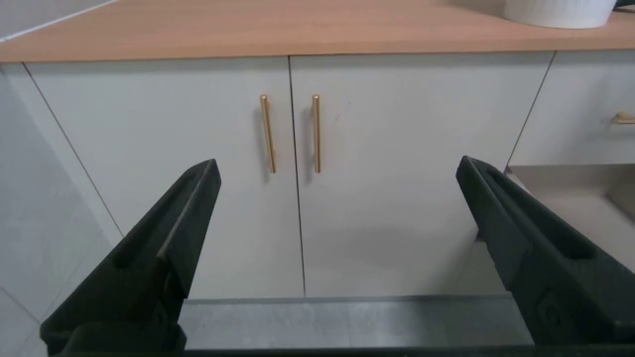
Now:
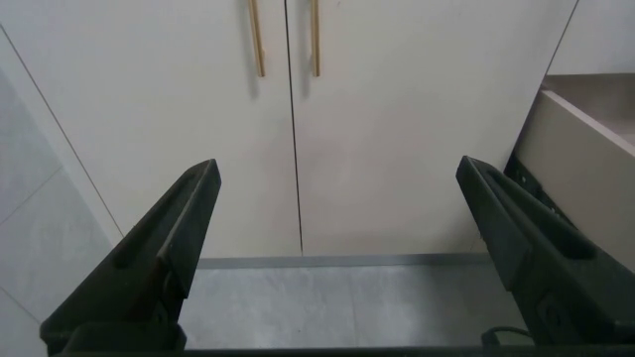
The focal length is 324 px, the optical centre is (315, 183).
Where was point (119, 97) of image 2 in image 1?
[153, 181]
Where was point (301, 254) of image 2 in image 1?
[303, 295]
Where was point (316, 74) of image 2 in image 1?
[317, 171]
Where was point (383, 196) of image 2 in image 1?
[375, 252]
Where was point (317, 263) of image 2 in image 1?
[318, 298]
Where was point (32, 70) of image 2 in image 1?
[83, 163]
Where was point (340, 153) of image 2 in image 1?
[338, 220]
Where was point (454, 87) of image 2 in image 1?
[434, 174]
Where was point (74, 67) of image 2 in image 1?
[118, 161]
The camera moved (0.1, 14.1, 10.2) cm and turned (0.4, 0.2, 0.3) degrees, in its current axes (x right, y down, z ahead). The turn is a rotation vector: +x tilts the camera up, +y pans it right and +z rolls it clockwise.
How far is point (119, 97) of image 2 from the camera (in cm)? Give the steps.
Same point in image 1: (153, 181)
Lens distortion: small
Corrected for the turn = (153, 181) rotated by (-0.4, -0.2, -0.3) degrees = (152, 184)
Shift in y = 184 − 97 = 87 px
Pixels from centre = 184 − 183 = 1 px
Depth = (focal length × move down − pixels from centre × move ahead) / shift = (324 × 14.1 − 1 × 10.2) / 87 = (4568.4 − 10.2) / 87 = 4558.2 / 87 = 52.4 cm
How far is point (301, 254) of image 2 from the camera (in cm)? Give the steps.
Same point in image 1: (303, 295)
Lens distortion: small
Corrected for the turn = (303, 295) rotated by (-0.4, -0.2, -0.3) degrees = (302, 298)
Shift in y = 298 − 254 = 44 px
Pixels from centre = 298 − 183 = 115 px
Depth = (focal length × move down − pixels from centre × move ahead) / shift = (324 × 14.1 − 115 × 10.2) / 44 = (4568.4 − 1173) / 44 = 3395.4 / 44 = 77.2 cm
